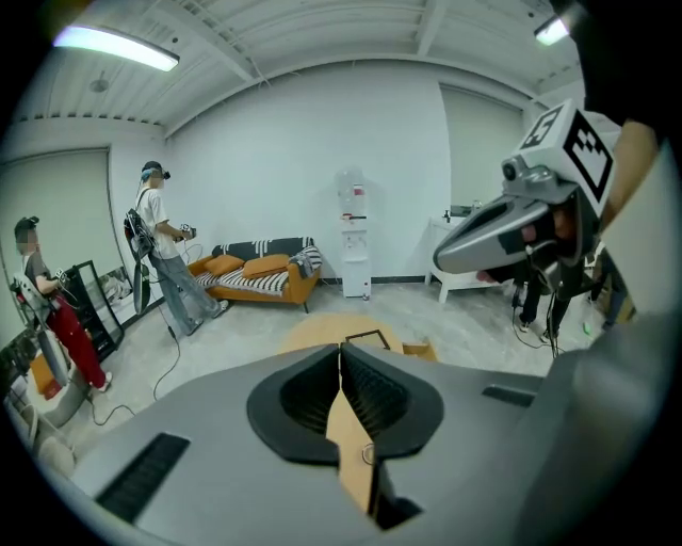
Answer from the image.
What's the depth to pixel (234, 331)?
4.3 ft
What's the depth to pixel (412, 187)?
5.1 ft
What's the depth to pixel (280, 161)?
5.2 ft
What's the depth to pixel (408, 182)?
5.1 ft
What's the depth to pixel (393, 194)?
5.3 ft
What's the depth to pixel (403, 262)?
6.2 ft
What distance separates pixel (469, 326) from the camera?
3.7 ft
